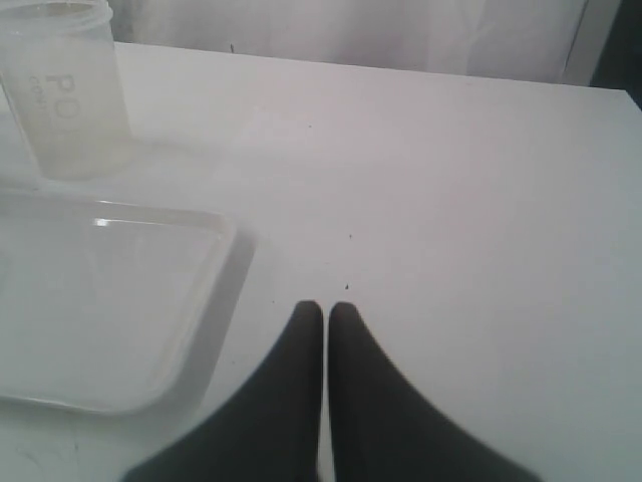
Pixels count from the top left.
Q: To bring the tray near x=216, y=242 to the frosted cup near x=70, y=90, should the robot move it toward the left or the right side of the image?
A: Left.
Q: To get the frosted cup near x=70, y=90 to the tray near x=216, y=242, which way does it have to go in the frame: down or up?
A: Down.
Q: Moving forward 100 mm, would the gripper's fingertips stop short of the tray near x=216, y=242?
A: Yes.
